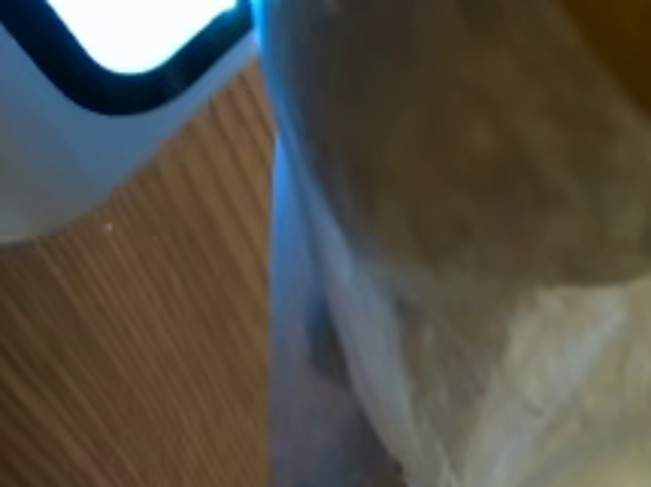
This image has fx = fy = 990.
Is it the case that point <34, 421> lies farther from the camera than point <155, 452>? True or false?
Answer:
False
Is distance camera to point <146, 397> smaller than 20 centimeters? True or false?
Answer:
False
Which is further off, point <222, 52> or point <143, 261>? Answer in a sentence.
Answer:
That's point <143, 261>.
